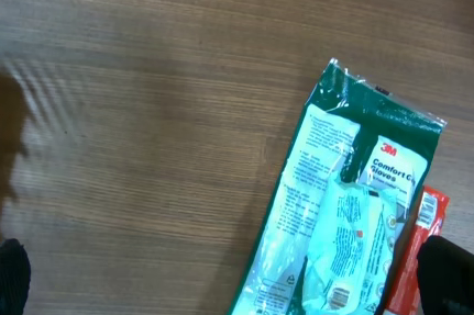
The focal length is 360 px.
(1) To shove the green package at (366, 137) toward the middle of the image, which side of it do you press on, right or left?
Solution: right
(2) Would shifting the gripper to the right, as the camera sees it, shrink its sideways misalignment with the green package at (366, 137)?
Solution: yes
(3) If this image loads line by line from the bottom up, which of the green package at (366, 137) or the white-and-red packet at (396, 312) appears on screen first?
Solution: the white-and-red packet
